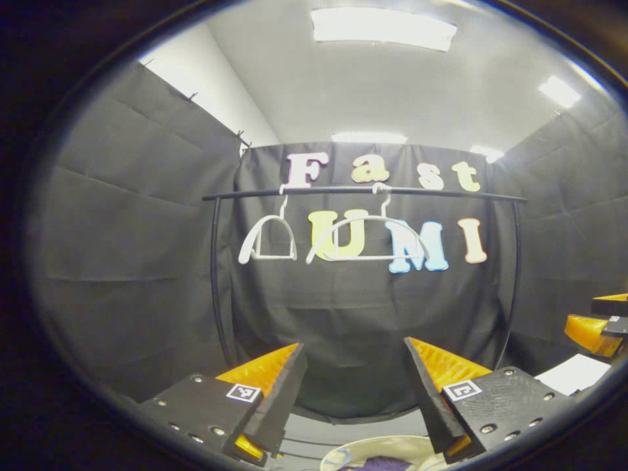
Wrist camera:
Question: How far would I have to move to get from pixel column 409, row 211 to pixel column 293, row 296 in a straight line? Answer in mm.
Answer: 814

Question: i need the depth for pixel column 275, row 115
Answer in mm.
Answer: 2370

Question: please estimate depth for pixel column 324, row 322
Answer in mm.
Answer: 943

Question: Is pixel column 366, row 265 less than 2000mm away from where the picture was taken?
Answer: yes

